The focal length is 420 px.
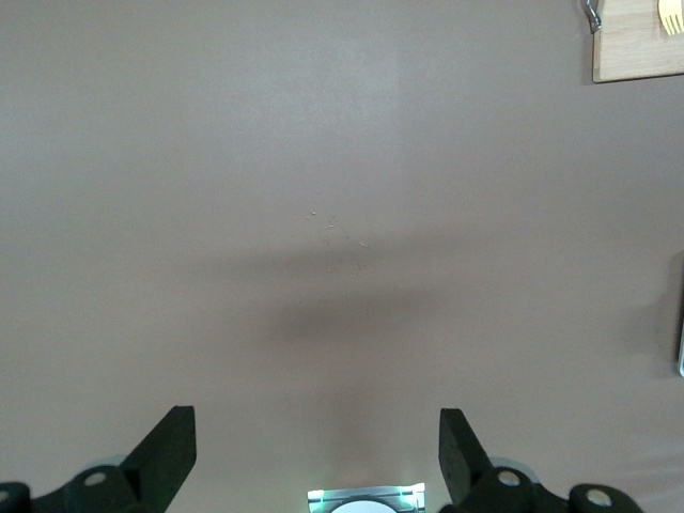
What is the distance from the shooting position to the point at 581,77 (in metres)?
0.528

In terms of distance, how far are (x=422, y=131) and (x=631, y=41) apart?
27.6 centimetres

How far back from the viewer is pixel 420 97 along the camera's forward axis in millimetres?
533

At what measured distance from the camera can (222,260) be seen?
0.587 meters

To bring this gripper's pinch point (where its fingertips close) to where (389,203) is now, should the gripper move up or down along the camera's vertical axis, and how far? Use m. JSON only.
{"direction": "up", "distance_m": 0.141}

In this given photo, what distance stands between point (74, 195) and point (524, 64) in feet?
2.037

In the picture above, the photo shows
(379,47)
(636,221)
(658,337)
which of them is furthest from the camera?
(658,337)

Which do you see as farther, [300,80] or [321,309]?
[321,309]

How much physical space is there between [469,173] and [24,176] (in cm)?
60.2

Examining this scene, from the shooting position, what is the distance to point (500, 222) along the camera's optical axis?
57.6 cm

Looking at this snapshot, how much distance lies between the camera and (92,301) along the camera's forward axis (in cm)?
60.2

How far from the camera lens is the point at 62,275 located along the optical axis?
0.591 meters

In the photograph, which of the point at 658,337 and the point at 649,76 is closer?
the point at 649,76

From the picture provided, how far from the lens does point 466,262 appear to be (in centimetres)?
59.0

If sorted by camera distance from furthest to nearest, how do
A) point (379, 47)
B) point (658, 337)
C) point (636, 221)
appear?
1. point (658, 337)
2. point (636, 221)
3. point (379, 47)

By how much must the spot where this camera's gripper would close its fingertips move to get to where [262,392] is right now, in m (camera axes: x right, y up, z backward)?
(-0.119, -0.142, -0.479)

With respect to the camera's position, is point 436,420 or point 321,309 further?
point 436,420

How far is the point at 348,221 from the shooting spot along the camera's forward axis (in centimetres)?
57.4

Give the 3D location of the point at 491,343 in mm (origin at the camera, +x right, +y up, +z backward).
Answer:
(220, -124, -624)

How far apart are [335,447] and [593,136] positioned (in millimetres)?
596

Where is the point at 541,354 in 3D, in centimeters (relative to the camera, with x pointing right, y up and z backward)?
(29.9, -14.2, -62.9)

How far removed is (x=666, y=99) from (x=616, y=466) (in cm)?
57.2

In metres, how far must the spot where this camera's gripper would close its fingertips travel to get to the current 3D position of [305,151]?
0.440

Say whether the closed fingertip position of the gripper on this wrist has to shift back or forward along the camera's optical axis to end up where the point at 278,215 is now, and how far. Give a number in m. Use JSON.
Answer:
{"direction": "forward", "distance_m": 0.407}

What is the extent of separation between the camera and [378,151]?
55.0cm

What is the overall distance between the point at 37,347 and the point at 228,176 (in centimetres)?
39.7

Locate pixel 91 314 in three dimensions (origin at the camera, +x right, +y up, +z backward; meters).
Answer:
(-0.375, -0.079, -0.607)
